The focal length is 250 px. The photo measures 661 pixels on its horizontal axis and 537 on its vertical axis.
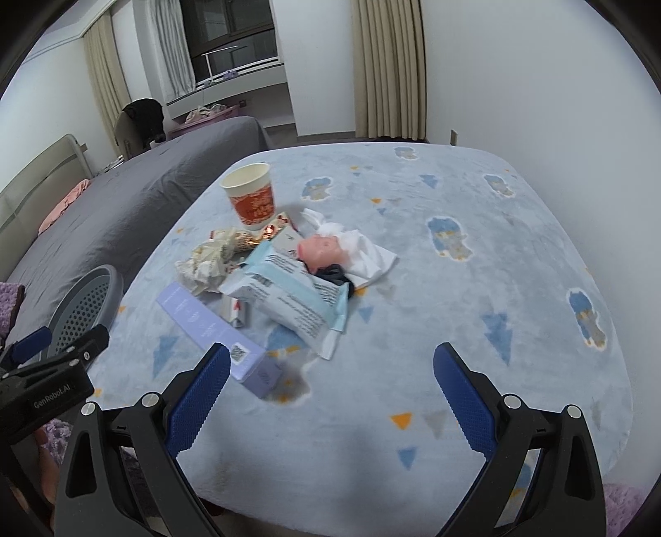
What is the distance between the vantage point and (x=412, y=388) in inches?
7.24

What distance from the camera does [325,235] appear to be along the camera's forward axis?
293mm

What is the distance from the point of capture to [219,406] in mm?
188

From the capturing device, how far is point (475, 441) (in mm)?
62

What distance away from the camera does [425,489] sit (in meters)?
0.127

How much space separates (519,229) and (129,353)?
0.551 metres

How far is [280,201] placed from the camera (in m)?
0.398

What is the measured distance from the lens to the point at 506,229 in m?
0.295

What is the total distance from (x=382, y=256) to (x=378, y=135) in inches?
71.79

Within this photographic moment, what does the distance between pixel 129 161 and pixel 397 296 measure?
195.6cm

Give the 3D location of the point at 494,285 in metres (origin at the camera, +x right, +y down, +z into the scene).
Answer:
(0.178, 0.004, 0.237)

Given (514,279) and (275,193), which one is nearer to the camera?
(514,279)

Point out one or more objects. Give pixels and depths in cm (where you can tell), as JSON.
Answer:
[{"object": "long lilac cardboard box", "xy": [206, 326], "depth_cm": 19.4}, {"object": "red band", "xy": [250, 196]}]

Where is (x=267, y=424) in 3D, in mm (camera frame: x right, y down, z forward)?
(-52, 114, 177)

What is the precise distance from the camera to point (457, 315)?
0.221m

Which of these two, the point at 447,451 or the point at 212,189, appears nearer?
the point at 447,451

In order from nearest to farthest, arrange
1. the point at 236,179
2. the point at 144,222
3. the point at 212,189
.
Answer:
the point at 236,179, the point at 212,189, the point at 144,222

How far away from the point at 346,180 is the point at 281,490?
1.444 feet
